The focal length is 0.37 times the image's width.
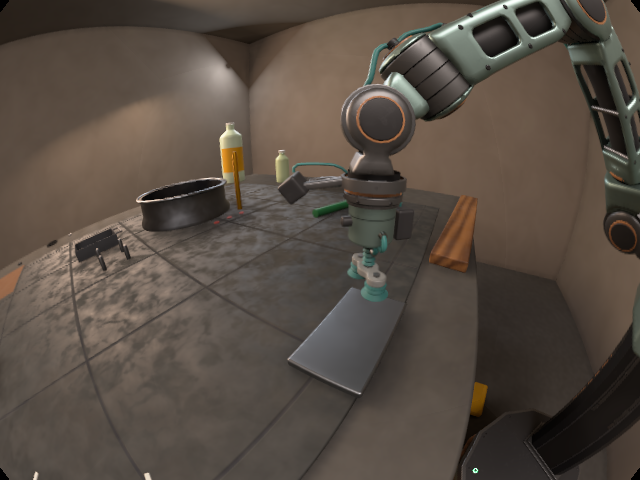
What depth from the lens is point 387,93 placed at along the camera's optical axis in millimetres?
173

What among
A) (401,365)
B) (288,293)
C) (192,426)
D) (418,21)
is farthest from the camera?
(418,21)

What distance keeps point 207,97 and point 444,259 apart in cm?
297.3

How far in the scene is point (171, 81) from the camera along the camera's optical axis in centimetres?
179.9

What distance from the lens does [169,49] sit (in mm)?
1599

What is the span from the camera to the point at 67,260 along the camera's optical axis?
530mm

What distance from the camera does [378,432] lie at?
19.9 cm

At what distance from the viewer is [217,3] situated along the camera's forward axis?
1279 millimetres

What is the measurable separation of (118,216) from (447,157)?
258.8 cm

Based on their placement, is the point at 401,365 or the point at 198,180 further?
the point at 198,180

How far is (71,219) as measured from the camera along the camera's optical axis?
1291 millimetres

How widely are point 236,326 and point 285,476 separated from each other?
0.25m

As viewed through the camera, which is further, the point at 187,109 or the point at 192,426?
the point at 187,109

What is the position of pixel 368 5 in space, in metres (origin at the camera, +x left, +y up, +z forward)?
(-0.492, 2.378, 1.518)

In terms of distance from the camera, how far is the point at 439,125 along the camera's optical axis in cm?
180.1

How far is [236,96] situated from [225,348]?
10.603 ft

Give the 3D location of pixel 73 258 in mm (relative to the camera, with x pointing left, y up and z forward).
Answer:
(939, -70, 547)

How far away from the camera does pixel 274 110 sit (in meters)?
2.66

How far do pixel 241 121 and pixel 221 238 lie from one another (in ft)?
9.05

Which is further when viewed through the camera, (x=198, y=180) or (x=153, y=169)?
(x=153, y=169)

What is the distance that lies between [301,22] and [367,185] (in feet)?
10.04

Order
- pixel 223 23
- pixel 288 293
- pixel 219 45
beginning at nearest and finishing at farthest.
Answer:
1. pixel 288 293
2. pixel 223 23
3. pixel 219 45

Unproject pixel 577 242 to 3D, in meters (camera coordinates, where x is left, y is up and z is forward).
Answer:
(-2.354, -0.023, 1.233)
